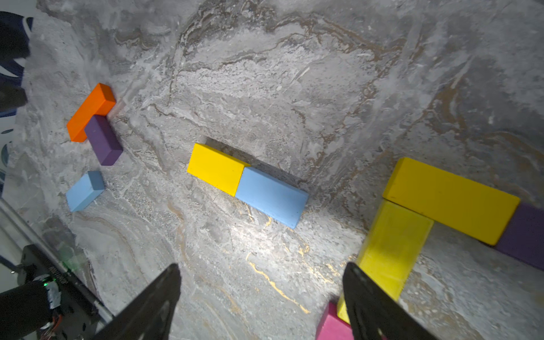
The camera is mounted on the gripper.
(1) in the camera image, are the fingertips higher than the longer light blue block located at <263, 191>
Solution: No.
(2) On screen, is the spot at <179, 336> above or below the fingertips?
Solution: In the image, the spot at <179, 336> is below the fingertips.
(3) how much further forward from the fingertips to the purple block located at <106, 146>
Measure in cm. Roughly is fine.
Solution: The forward offset of the purple block located at <106, 146> from the gripper's fingertips along the approach axis is 17cm.
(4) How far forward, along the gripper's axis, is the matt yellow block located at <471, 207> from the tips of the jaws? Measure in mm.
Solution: The forward distance from the fingertips along the approach axis to the matt yellow block located at <471, 207> is 33mm.
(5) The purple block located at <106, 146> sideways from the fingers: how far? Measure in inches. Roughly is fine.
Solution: The lateral offset of the purple block located at <106, 146> from the gripper fingertips is 8in left.
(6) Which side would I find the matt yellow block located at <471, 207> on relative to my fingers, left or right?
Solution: Relative to the gripper, the matt yellow block located at <471, 207> is on the right.
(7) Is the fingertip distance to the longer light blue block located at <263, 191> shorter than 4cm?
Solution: no
